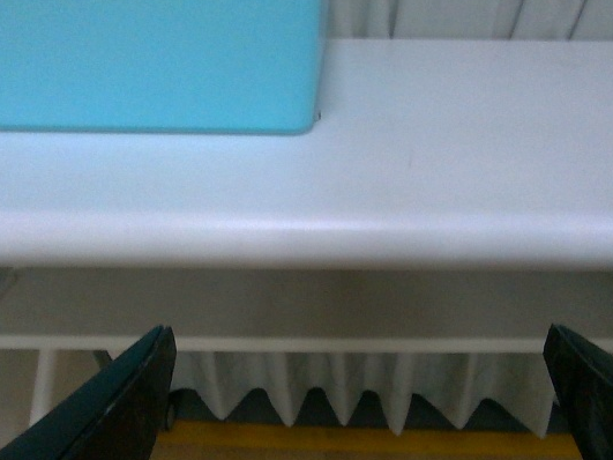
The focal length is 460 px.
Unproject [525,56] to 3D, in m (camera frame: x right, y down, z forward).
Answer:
(0.262, -0.208, 0.545)

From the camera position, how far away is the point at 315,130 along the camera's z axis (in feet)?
1.07

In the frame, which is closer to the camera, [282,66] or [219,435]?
[282,66]

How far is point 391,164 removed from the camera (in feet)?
0.95

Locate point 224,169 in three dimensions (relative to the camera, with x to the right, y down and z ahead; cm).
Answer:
(-5.0, -3.7, 28.1)

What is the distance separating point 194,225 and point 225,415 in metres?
0.80

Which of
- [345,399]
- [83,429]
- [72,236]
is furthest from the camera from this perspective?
[345,399]

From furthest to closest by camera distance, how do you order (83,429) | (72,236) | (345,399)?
1. (345,399)
2. (72,236)
3. (83,429)

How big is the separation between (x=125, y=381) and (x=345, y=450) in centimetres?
89.9

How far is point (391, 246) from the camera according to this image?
0.778ft

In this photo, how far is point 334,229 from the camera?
23.7cm

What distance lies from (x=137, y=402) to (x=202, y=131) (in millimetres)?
263

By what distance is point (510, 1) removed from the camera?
538mm

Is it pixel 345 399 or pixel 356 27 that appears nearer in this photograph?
pixel 356 27

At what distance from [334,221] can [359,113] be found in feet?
0.47

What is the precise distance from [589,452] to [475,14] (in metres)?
0.57

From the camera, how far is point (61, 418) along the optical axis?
0.230ft

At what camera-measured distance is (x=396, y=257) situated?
23.9 cm

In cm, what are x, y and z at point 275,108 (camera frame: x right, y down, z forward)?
(-2.1, -8.2, 31.2)

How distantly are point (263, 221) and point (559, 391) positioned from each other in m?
0.17

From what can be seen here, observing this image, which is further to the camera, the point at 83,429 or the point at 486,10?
the point at 486,10

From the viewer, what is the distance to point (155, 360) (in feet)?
0.29

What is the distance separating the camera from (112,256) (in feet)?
0.79
